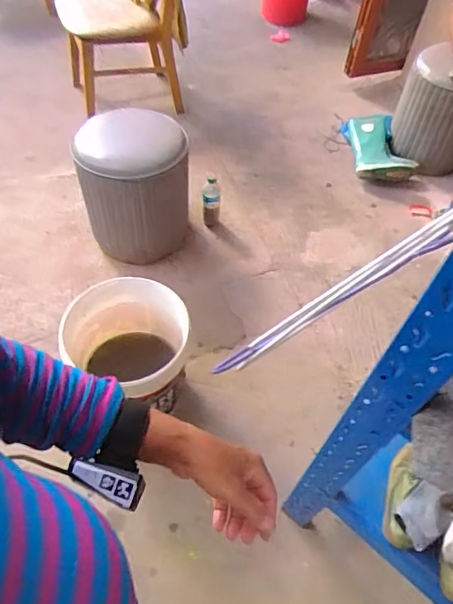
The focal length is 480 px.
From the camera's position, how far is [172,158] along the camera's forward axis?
1.582m

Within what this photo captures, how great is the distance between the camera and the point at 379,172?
2.054 metres

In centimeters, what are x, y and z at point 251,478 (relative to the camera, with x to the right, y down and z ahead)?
(2.5, 17.2, 47.1)

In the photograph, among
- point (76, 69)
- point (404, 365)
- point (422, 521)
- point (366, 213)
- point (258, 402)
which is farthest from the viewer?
point (76, 69)

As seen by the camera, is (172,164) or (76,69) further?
(76,69)

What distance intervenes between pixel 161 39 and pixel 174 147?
32.79 inches

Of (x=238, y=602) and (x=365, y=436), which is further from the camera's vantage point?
(x=238, y=602)

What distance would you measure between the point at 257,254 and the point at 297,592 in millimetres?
1089

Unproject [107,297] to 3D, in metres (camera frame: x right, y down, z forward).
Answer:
(-0.318, -0.012, 1.295)

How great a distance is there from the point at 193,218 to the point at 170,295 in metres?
0.709

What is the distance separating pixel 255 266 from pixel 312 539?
3.048 ft

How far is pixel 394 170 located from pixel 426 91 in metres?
0.312

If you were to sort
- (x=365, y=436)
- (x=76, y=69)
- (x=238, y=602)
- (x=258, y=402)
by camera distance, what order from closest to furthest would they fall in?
(x=365, y=436) → (x=238, y=602) → (x=258, y=402) → (x=76, y=69)

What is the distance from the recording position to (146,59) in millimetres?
2109

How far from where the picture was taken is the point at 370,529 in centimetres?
99.6

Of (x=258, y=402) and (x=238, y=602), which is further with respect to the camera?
(x=258, y=402)

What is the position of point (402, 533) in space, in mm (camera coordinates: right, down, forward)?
(331, 436, 911)

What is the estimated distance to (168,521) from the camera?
126.1cm

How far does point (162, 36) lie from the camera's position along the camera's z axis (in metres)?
2.117

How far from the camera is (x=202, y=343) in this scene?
5.232 feet

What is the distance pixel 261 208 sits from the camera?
1.928 meters

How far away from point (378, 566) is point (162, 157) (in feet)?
4.396

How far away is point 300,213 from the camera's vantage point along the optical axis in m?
1.908
